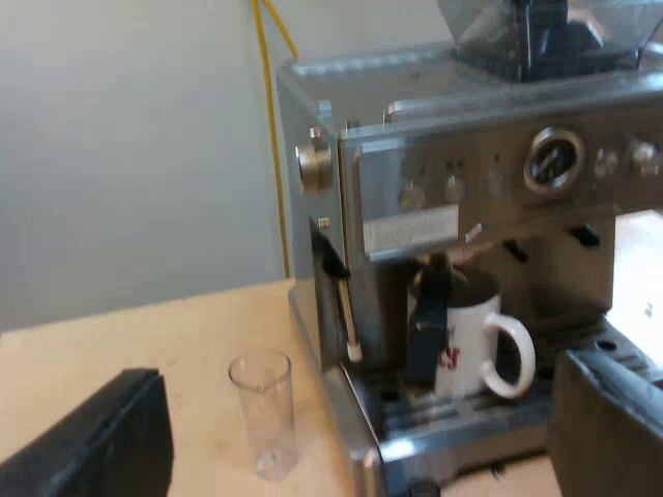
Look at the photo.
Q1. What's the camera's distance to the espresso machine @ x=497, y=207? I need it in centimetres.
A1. 44

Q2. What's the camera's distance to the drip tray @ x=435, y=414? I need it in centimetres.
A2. 54

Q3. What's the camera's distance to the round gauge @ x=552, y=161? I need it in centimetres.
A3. 44

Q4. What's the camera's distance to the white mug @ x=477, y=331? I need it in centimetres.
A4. 52

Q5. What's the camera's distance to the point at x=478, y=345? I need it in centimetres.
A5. 53

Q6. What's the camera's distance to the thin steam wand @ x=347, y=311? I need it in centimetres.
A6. 56

